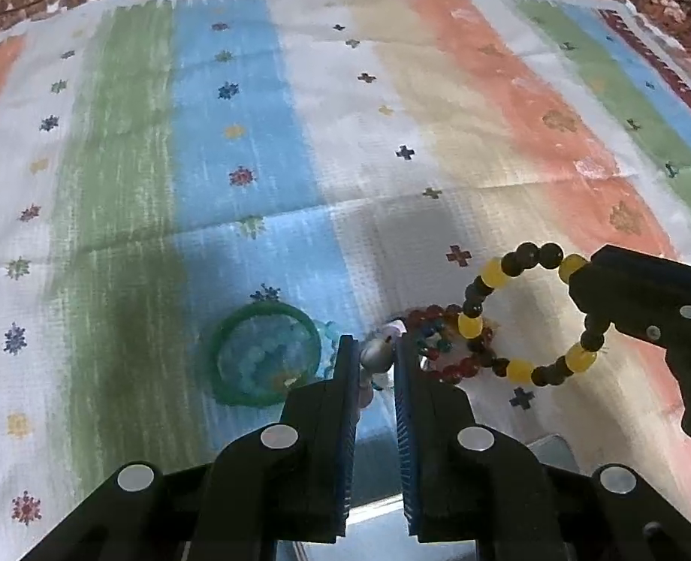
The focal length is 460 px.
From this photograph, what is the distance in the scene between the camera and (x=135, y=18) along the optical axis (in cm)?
47.3

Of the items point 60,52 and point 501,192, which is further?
point 60,52

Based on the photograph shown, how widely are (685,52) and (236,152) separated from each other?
87.8cm

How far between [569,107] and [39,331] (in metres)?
0.562

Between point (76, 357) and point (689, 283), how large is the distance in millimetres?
327

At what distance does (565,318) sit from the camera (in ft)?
1.042

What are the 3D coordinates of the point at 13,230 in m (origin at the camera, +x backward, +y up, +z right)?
(-0.307, 0.034, -0.274)

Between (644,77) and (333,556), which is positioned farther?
(644,77)

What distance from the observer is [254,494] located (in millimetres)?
66

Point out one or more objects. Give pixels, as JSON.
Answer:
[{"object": "yellow-and-dark bead bracelet", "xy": [524, 316]}]

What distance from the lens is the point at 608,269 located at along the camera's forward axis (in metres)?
0.138

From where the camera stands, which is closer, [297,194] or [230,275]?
[230,275]

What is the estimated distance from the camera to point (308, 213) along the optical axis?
344 millimetres

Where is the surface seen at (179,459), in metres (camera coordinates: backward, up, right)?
(-0.244, -0.106, -0.098)

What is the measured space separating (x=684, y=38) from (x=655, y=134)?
0.495 metres

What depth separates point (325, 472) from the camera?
0.076m

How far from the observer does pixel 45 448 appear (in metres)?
0.232

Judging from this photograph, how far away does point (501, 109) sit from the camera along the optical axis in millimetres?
440
